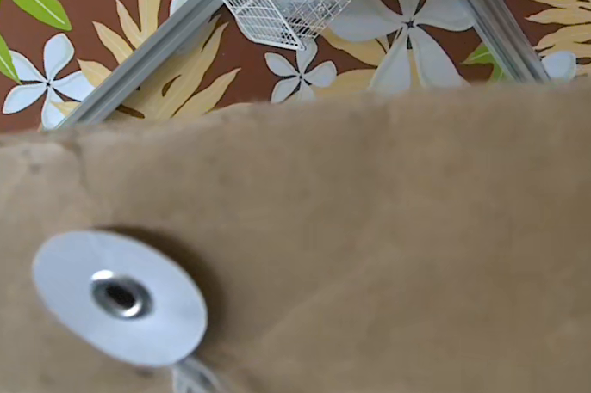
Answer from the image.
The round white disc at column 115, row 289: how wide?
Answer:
2.6cm
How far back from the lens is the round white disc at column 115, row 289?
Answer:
8.4cm
